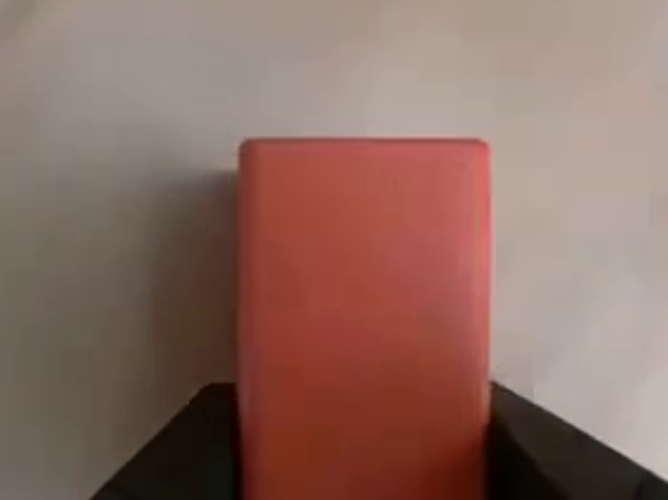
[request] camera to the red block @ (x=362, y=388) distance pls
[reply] Approximately 0.084 m.
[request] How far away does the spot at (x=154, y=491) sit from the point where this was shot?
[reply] Approximately 0.072 m.
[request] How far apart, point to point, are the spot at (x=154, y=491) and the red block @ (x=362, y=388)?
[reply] Approximately 0.025 m.
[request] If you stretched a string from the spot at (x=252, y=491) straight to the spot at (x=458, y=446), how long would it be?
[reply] Approximately 0.023 m.
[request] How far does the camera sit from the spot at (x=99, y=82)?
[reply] Approximately 0.107 m.
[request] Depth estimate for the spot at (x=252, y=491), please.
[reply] Approximately 0.083 m.
